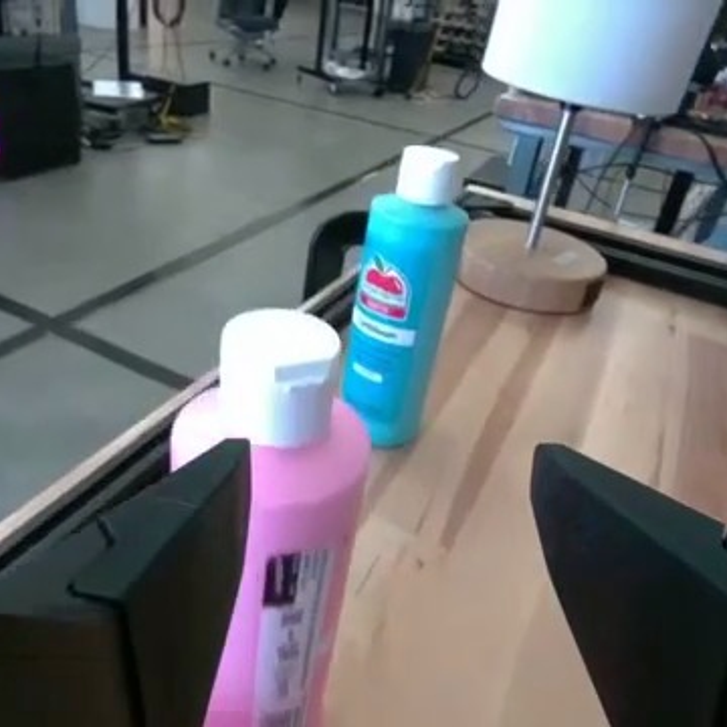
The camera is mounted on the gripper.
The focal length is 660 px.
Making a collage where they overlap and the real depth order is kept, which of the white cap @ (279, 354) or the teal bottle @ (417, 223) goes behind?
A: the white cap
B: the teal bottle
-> B: the teal bottle
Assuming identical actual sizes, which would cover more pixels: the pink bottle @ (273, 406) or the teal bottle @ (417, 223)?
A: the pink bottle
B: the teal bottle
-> A: the pink bottle
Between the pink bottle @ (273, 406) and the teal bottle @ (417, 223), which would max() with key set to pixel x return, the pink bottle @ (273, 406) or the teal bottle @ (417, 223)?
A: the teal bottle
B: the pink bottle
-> A: the teal bottle
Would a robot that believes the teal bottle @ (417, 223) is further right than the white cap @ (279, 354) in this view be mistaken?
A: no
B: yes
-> A: no
